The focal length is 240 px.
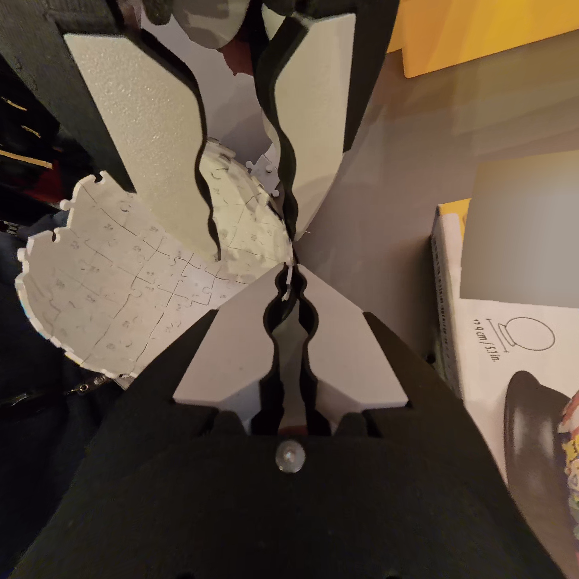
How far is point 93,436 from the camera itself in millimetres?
221

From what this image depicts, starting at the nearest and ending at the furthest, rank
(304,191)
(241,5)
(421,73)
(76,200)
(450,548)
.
(450,548) < (241,5) < (304,191) < (76,200) < (421,73)

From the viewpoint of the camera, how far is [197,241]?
0.11 meters

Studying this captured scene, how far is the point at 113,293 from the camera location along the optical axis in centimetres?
15.7

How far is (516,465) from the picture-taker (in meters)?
0.09

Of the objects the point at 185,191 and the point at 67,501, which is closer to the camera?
the point at 67,501

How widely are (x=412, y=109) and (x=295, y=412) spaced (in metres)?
0.22

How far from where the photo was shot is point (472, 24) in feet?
0.41

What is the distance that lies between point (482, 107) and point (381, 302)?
0.13 meters

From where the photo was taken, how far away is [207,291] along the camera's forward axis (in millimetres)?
200

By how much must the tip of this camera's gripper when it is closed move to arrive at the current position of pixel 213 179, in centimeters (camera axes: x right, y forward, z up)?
(-4.9, 0.1, 5.5)

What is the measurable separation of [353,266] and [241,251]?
0.292 ft

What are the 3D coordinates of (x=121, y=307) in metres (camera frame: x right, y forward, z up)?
(-0.110, 0.159, -0.012)

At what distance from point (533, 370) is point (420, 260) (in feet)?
0.26

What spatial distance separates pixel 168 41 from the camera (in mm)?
272

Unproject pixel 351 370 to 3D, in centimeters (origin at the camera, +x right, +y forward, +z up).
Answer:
(1.8, 7.2, -2.4)

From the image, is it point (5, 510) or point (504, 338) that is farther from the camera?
point (5, 510)

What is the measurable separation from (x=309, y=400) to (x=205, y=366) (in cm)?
3.3

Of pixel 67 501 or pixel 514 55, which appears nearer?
pixel 67 501

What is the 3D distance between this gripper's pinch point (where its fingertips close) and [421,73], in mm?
150

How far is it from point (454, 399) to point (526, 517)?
0.229 feet

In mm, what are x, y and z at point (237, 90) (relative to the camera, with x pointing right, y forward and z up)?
(-48, 224, 183)

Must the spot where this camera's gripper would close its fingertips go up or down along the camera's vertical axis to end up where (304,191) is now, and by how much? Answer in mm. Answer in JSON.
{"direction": "up", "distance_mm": 29}

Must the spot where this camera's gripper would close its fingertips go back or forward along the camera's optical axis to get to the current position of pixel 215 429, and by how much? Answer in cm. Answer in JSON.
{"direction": "back", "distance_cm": 9.6}

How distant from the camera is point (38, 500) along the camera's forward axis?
18.9cm

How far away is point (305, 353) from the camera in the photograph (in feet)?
0.26

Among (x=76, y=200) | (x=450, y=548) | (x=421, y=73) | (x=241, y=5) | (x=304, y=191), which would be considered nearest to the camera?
(x=450, y=548)
